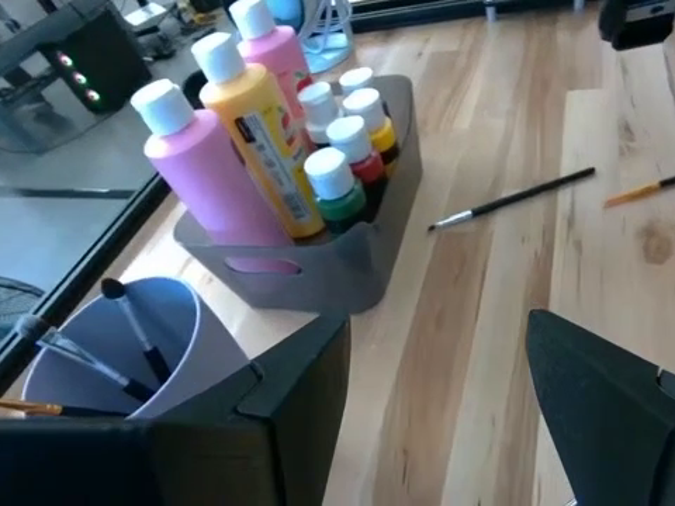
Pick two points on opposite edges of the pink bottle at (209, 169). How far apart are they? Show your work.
Actual size: about 4.4 cm
Endpoints: (175, 191), (236, 154)
Size in pixels = sqrt((236 - 175)^2 + (191 - 154)^2) = 71 px
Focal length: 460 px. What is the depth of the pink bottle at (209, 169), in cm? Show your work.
Depth = focal length * actual size / size in pixels = 460 * 4.4 / 71 = 28.5 cm
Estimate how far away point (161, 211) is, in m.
0.484
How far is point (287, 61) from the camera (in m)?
0.345
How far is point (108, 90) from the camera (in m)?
3.098
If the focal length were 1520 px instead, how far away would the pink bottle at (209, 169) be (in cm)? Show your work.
Depth = focal length * actual size / size in pixels = 1520 * 4.4 / 71 = 94.2 cm
